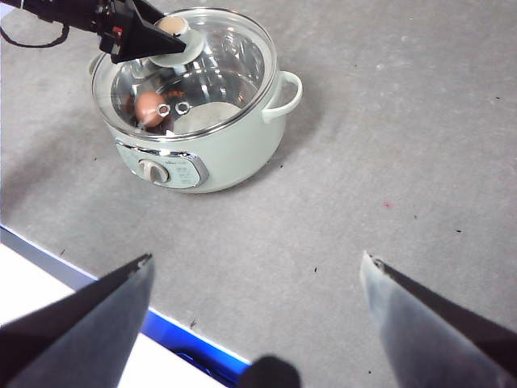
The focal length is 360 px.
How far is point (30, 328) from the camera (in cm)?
7.6
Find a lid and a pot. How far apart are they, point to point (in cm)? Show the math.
Lid: pixel (171, 97), depth ~ 54.7 cm
Pot: pixel (214, 93), depth ~ 56.9 cm
Offset in the image plane ~ 6.2 cm
Depth offset = 56.9 - 54.7 = 2.2 cm
Total distance = sqrt(offset in the image plane**2 + depth offset**2) = sqrt(6.2**2 + 2.2**2) = 6.6 cm
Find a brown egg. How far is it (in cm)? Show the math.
Pixel: (148, 101)
Edge pixels: (148, 126), (150, 90)
Apparent size = sqrt((150 - 148)**2 + (126 - 90)**2) = 36 px
Real size ~ 5.2 cm
Depth = focal length * real size / apparent size = 360 * 5.2 / 36 = 52.0 cm
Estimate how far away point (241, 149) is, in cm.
45.1
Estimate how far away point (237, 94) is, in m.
0.56
